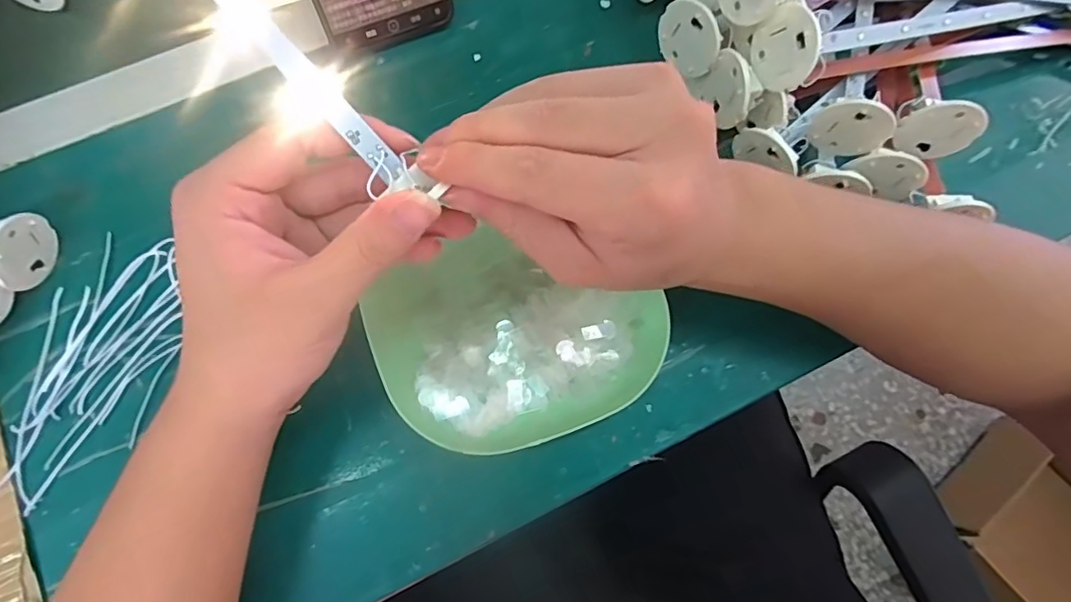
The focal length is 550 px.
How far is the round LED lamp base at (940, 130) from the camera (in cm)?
29.1
